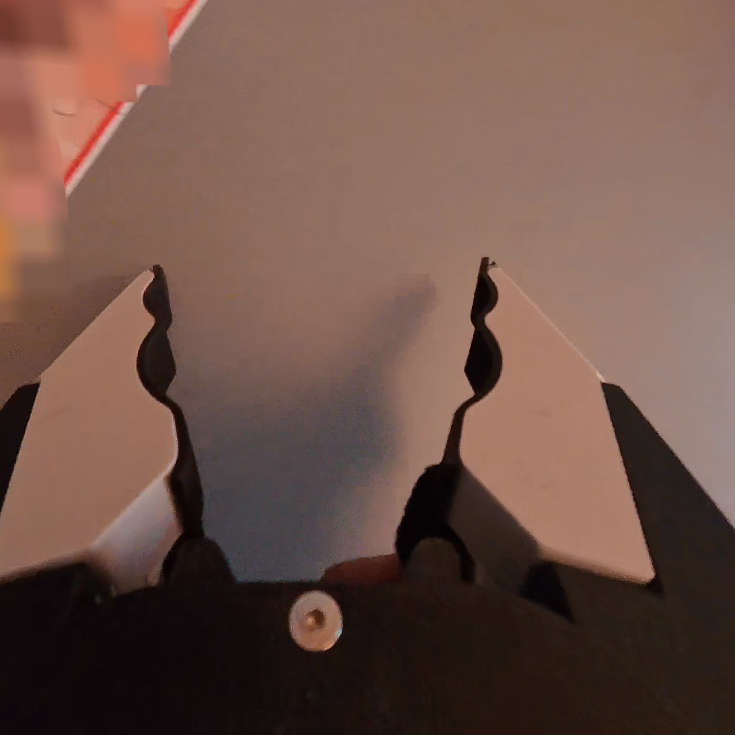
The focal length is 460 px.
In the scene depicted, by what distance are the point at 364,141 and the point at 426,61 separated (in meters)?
0.043

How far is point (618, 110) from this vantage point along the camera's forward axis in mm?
189

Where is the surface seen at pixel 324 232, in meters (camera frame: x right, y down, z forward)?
(-0.016, -0.050, 0.159)

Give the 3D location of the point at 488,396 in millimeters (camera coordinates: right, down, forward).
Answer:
(21, 4, 88)

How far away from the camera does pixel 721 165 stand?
0.659 ft

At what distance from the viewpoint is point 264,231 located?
15.3cm

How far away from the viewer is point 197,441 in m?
0.148

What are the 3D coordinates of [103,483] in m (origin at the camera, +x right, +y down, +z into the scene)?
(-0.040, 0.017, 0.067)

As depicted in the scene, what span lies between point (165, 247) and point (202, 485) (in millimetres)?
80

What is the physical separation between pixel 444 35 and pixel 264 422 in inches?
6.53

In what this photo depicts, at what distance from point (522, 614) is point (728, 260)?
208mm

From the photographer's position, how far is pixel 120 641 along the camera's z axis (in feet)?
0.162

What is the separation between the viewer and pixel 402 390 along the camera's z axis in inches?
6.54

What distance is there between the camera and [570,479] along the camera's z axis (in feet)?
0.249

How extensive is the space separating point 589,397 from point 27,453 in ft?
0.316

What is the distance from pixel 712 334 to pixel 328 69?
0.184 meters

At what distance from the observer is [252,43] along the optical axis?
15.1 centimetres

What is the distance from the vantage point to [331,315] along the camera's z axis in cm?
15.9
